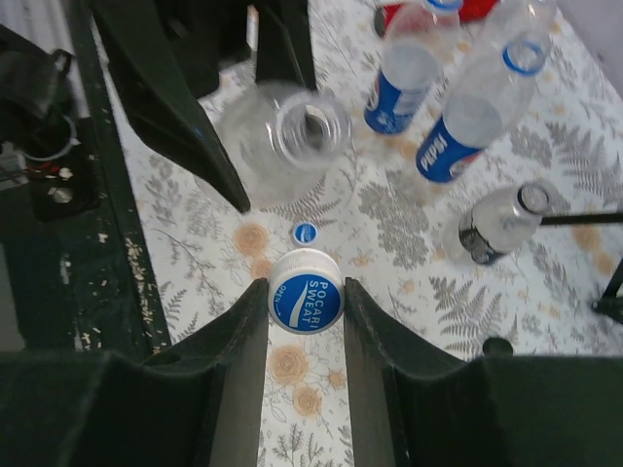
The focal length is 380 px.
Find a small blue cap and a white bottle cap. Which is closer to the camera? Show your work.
Small blue cap: pixel (306, 233), depth ≈ 43.9 cm
White bottle cap: pixel (306, 289), depth ≈ 13.7 cm
Depths: 13.7 < 43.9
Closer to the camera: white bottle cap
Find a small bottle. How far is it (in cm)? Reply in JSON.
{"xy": [496, 224], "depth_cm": 36.2}
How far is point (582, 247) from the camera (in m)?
0.482
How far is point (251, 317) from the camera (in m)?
0.103
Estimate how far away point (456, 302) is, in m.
0.445
